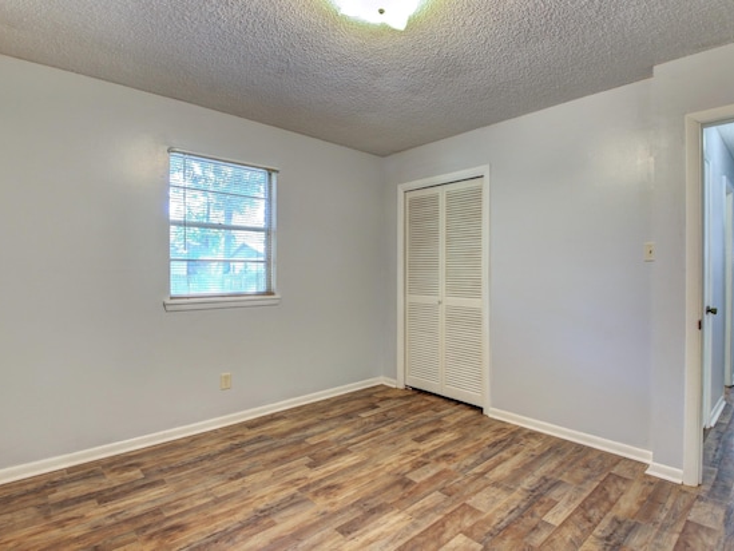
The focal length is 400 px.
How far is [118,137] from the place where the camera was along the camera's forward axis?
109 inches

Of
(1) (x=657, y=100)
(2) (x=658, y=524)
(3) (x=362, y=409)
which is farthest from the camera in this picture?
(3) (x=362, y=409)

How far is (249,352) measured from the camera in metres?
3.36

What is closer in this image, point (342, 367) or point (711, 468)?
point (711, 468)

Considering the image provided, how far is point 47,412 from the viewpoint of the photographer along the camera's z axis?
8.37 feet

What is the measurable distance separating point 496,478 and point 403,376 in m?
1.88

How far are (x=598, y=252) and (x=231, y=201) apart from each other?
2.77m

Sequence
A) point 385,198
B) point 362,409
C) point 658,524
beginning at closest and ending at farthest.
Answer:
1. point 658,524
2. point 362,409
3. point 385,198

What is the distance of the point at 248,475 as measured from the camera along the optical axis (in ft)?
8.00

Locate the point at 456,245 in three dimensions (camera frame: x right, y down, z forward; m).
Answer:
(0.83, -0.28, 3.66)

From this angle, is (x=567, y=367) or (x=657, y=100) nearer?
(x=657, y=100)

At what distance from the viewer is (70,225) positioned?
8.57ft

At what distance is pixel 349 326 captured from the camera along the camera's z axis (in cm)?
406

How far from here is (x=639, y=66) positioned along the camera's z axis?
2.29m

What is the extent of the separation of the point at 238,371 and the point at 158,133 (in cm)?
186

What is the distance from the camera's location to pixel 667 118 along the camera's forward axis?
88.3 inches

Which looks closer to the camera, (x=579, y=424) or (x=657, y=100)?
(x=657, y=100)

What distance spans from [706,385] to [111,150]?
451cm

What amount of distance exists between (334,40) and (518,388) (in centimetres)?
273

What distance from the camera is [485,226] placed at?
334 cm

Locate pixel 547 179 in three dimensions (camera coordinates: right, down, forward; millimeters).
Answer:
(1361, -718, 2953)

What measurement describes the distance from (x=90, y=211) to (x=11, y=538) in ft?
5.79

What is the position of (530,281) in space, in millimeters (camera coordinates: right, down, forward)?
(1273, 47, 3063)
